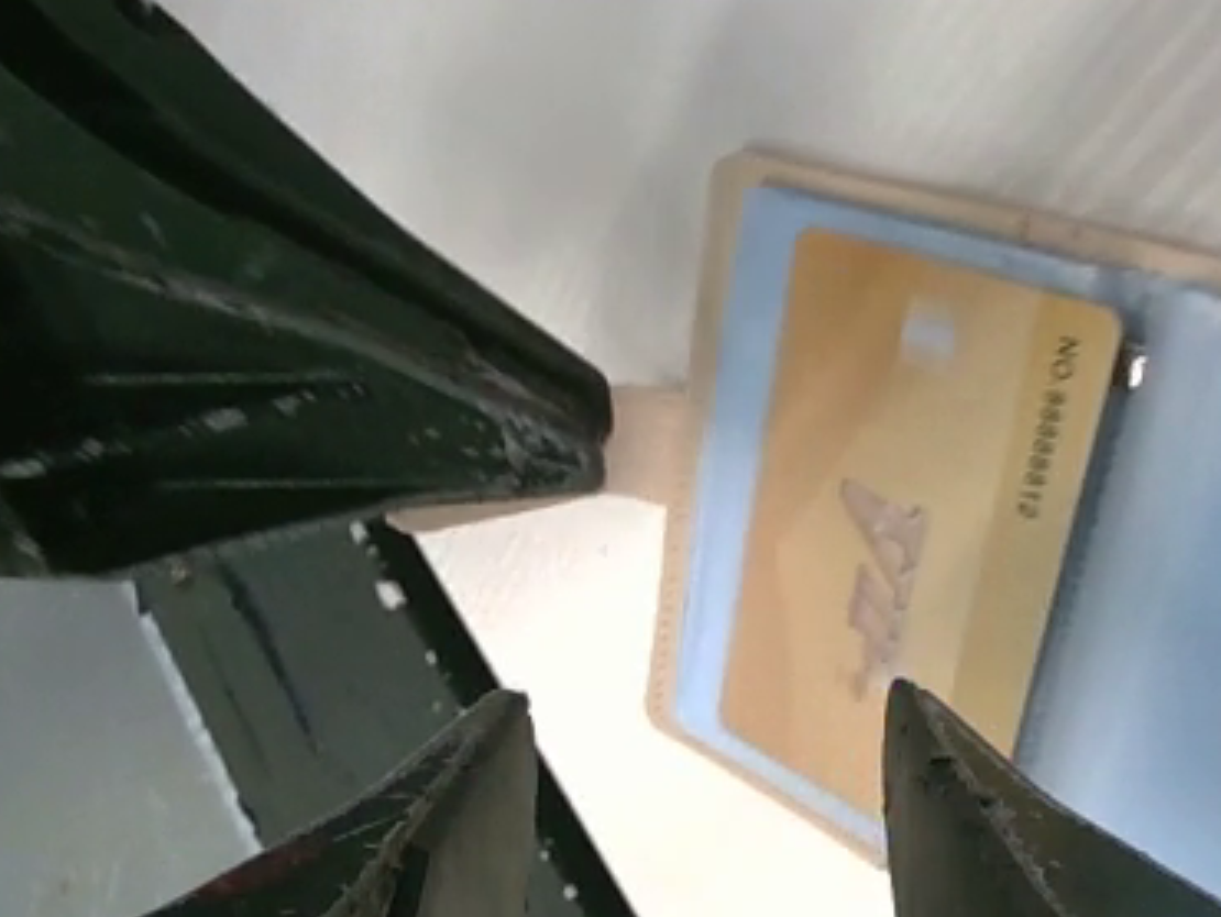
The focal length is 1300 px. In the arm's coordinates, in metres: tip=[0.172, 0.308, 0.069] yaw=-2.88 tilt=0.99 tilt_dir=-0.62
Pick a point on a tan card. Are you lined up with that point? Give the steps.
Tan card: pixel (935, 390)
Spot straight below the gripper: (969, 636)
Error right in the picture ≈ -0.007 m
Error up in the picture ≈ 0.035 m
Picture right, in the arm's axes = (cos(yaw), sin(yaw)) = (cos(-2.88), sin(-2.88)) = (-0.966, -0.259)
Picture up, in the arm's axes = (-sin(yaw), cos(yaw)) = (0.259, -0.966)
Move = error right × picture right + error up × picture up = -0.007 × (-0.966, -0.259) + 0.035 × (0.259, -0.966) = (0.016, -0.032) m
Target = tip + move = (0.172, 0.308) + (0.016, -0.032) = (0.188, 0.276) m
Length of the move = √(0.016² + (-0.032)²) = 0.036 m
Lined up (within 0.02 m)? 0.036 ≥ 0.02, so no
